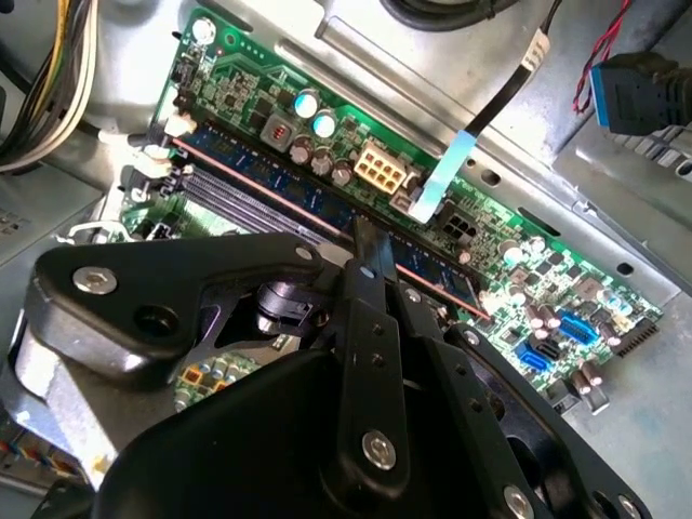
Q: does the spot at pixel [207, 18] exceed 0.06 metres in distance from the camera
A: Yes.
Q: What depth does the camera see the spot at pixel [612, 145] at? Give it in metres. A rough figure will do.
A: The range from the camera to the spot at pixel [612, 145] is 0.15 metres.
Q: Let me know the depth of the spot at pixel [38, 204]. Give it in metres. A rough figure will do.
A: In camera coordinates, the spot at pixel [38, 204] has a depth of 0.16 metres.
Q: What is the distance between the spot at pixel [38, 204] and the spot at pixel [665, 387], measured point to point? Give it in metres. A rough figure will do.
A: Taking depth into account, the spot at pixel [38, 204] and the spot at pixel [665, 387] are 0.28 metres apart.
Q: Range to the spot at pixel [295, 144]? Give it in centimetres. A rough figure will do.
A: The distance from the camera to the spot at pixel [295, 144] is 16 centimetres.
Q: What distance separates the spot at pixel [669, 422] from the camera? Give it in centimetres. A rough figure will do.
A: From the viewpoint of this photo, the spot at pixel [669, 422] is 18 centimetres away.
